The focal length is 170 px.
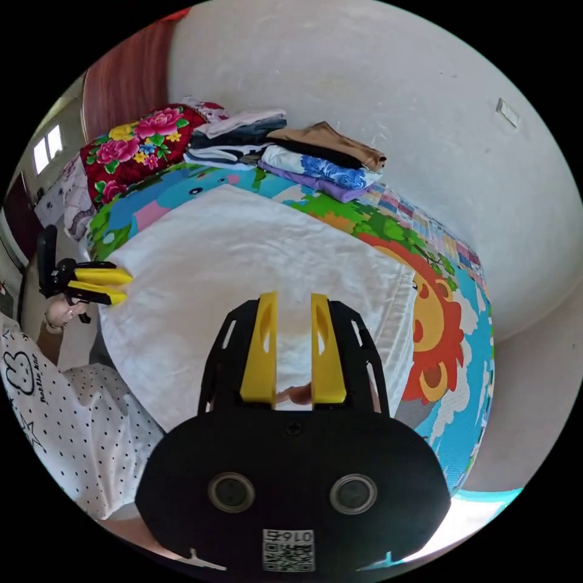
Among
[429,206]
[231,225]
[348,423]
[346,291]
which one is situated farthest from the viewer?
[429,206]

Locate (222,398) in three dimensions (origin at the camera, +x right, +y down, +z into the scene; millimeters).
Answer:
(-28, 39, 57)

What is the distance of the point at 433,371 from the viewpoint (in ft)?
0.877

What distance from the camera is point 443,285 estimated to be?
1.320 ft

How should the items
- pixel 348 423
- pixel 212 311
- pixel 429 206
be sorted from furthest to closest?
pixel 429 206 → pixel 212 311 → pixel 348 423

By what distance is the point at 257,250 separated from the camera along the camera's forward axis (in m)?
0.315

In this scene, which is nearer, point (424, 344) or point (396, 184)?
point (424, 344)

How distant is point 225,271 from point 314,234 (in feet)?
0.704

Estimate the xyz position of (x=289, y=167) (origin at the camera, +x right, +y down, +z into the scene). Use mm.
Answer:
(-16, -473, 519)

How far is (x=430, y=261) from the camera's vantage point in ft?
1.476

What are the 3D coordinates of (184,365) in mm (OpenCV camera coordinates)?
(-155, 96, 201)

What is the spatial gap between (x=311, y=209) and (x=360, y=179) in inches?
7.41

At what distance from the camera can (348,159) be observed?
429mm

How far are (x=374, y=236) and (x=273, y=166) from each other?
46.9 cm

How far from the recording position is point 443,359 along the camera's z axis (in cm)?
28.2

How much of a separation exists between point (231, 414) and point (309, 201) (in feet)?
1.928

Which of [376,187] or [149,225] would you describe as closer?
[149,225]

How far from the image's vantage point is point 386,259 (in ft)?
1.114

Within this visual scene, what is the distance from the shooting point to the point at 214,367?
0.068 meters

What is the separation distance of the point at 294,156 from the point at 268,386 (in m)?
0.684

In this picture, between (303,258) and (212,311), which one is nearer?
(212,311)

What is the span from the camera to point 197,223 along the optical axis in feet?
1.141

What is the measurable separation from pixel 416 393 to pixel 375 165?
2.048 feet
